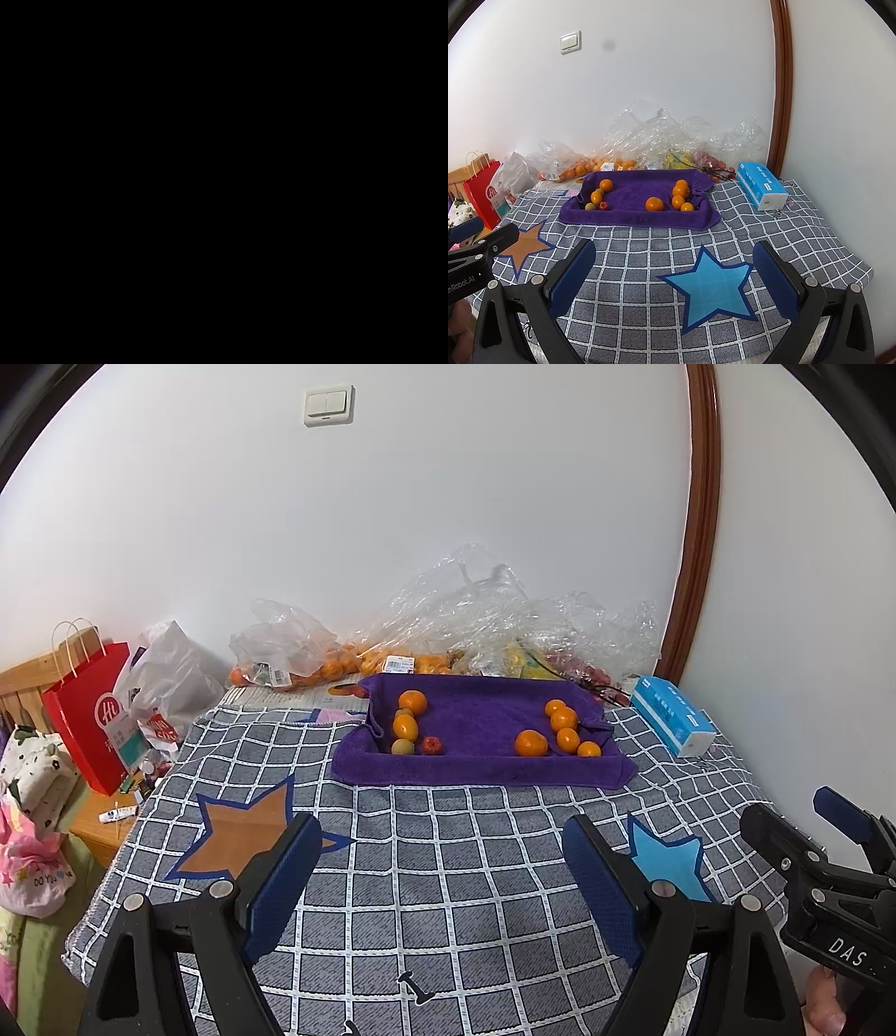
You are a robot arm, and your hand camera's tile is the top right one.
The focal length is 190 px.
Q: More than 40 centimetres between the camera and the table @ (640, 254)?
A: nope
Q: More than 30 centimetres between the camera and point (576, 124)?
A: yep
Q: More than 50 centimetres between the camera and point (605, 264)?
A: nope
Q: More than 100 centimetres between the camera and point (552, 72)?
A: nope
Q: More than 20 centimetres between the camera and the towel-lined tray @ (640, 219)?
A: yep
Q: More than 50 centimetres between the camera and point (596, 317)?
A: nope
